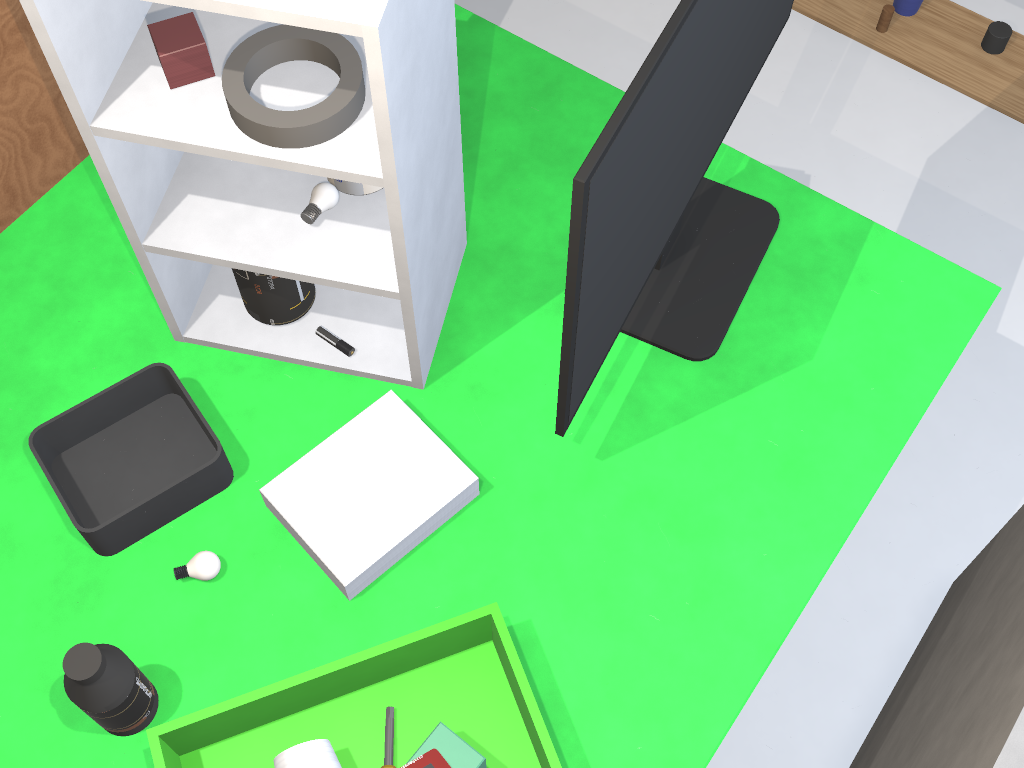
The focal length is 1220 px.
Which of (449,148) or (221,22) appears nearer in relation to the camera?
(221,22)

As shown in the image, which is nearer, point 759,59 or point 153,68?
point 153,68

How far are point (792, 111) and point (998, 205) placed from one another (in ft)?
1.314

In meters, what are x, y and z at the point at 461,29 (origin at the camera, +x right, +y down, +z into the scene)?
(-0.060, -0.423, 1.461)

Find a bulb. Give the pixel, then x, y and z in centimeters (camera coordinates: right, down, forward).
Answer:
(320,201), at (-17.2, -16.4, 109.7)

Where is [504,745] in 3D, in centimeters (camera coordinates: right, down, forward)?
(-0.6, 30.9, 104.5)

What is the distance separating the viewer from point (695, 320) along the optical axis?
1.248 metres

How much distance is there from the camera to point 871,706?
1.716m

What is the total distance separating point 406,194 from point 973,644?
29.92 inches

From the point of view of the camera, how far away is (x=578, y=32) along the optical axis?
7.713 ft

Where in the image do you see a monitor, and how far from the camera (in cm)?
(655, 193), 102.0 cm

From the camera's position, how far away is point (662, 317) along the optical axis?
1249mm

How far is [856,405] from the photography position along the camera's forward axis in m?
1.211

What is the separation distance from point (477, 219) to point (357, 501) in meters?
0.366

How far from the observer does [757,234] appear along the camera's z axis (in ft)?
4.268

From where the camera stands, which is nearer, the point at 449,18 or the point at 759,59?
the point at 449,18

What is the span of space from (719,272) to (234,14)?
62.4 centimetres

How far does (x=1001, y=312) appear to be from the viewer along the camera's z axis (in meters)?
2.039

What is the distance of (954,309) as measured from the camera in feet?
4.156
